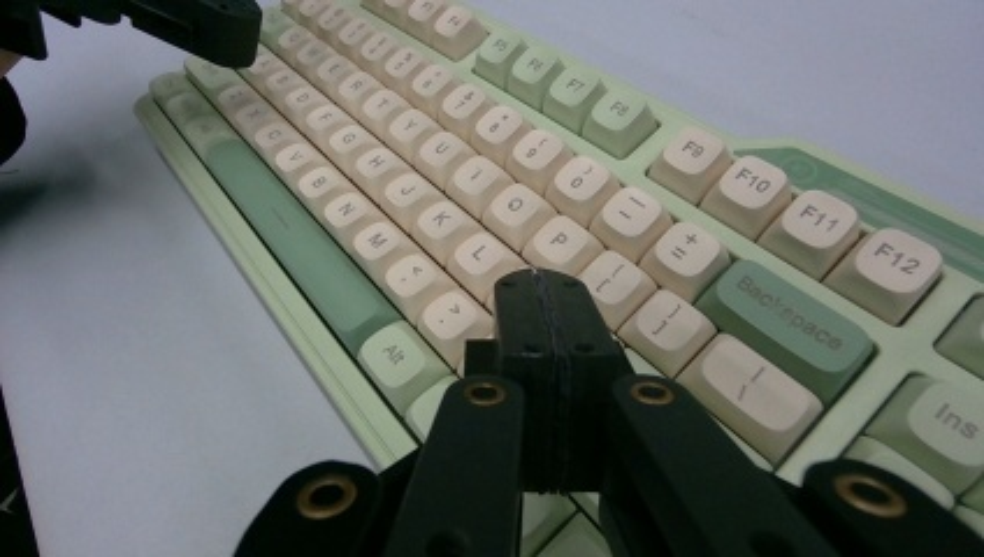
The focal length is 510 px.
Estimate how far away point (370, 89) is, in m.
0.199
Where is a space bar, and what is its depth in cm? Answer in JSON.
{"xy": [353, 307], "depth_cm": 14.8}
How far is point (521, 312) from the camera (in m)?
0.085
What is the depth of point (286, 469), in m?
0.153
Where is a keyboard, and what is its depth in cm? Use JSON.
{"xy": [418, 156], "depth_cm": 17.6}
